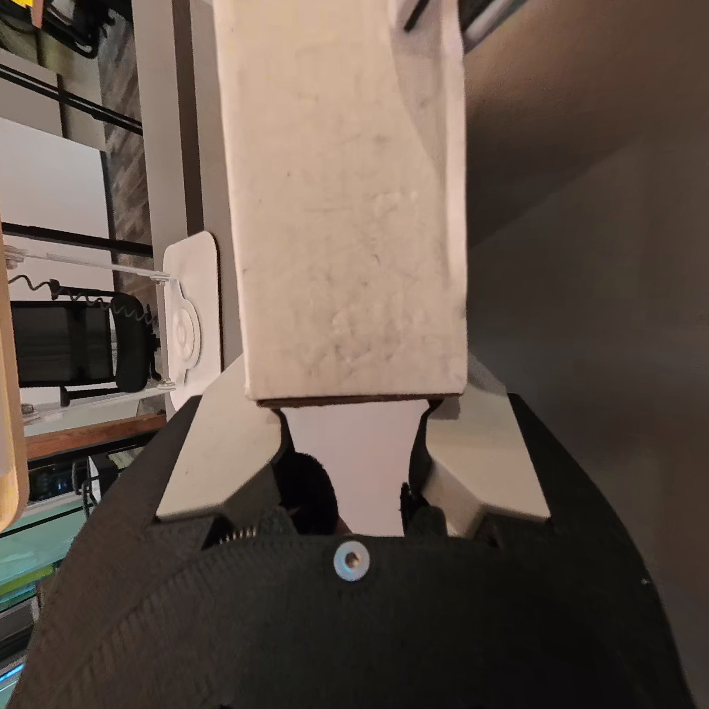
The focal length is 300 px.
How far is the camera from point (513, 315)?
131mm

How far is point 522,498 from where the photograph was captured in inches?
2.45

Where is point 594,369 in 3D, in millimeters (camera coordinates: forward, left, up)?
(114, -92, -6)

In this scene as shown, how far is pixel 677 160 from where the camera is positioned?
9.6 centimetres

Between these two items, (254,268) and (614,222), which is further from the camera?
(614,222)

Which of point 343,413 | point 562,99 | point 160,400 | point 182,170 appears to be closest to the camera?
point 562,99

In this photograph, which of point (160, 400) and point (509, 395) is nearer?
point (509, 395)

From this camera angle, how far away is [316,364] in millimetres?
68

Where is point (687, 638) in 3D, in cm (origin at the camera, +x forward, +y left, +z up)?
(10.3, -11.5, -9.8)

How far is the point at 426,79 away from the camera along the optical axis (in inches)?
2.39

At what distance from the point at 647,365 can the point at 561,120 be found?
3.82 inches

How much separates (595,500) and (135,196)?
4028mm

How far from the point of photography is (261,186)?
63 millimetres

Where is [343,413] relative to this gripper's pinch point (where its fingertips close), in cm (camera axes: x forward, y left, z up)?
(5.5, 0.8, -5.6)

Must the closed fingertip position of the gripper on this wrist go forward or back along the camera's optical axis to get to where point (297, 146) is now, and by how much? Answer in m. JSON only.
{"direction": "back", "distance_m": 0.090}

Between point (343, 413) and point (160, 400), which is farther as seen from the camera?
point (160, 400)

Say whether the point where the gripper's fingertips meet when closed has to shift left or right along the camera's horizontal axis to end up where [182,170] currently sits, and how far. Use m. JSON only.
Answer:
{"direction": "left", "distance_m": 0.203}

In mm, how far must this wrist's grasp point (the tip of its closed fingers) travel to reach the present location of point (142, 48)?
559

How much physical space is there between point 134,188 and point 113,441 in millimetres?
2751

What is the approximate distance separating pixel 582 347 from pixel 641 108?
3.22 inches

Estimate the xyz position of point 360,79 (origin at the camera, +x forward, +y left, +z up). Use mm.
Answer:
(61, -1, 56)

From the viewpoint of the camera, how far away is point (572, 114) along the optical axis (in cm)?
11.2

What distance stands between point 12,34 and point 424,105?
7117 mm

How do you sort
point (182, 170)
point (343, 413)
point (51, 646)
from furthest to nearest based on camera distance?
point (182, 170) > point (343, 413) > point (51, 646)

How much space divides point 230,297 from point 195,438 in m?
0.251

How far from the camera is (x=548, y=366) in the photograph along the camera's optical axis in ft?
0.406

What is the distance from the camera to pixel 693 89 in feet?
0.303
